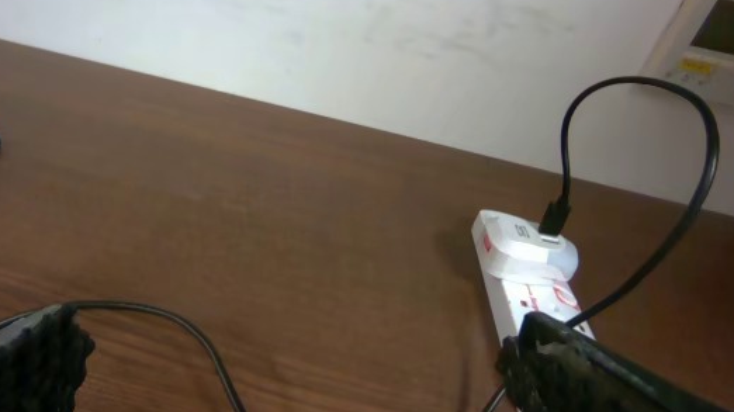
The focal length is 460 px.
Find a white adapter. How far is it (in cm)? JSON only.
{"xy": [528, 260], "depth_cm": 35.2}
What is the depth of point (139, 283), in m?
0.314
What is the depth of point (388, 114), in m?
0.619
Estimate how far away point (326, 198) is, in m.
0.453
